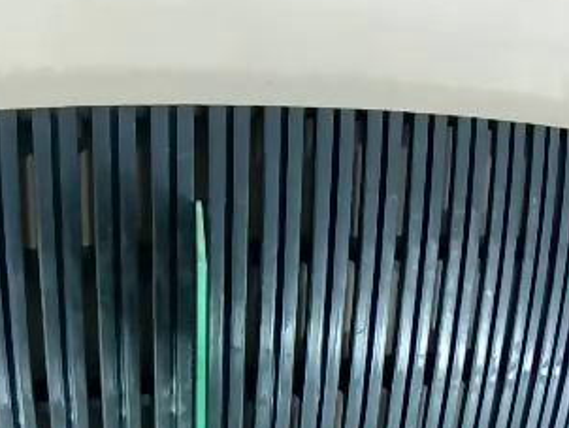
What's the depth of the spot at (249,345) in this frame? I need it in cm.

20.2 centimeters

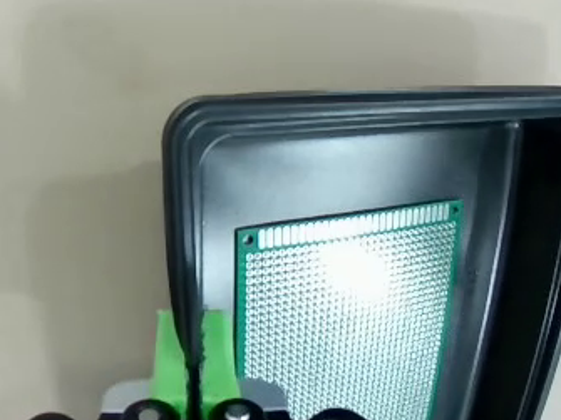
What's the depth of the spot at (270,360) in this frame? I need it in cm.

17.4 centimeters

